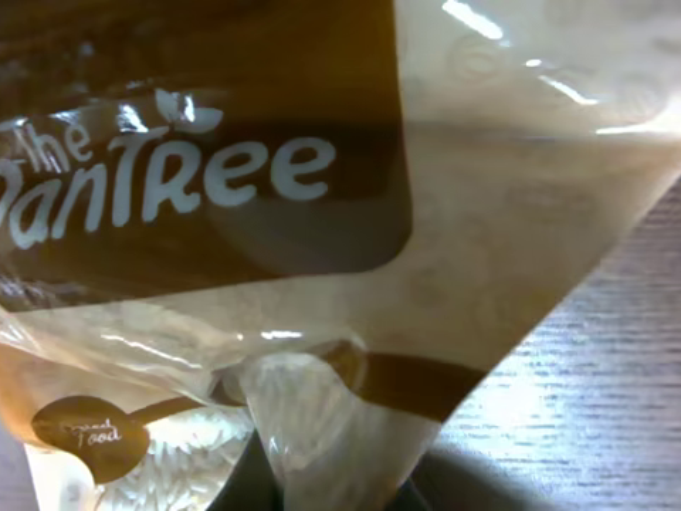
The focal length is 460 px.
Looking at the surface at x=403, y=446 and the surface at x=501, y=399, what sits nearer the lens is the surface at x=403, y=446.
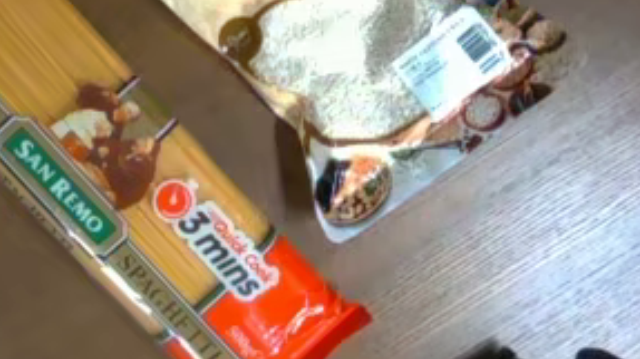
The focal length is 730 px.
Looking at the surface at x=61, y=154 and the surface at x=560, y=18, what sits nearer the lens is the surface at x=61, y=154.
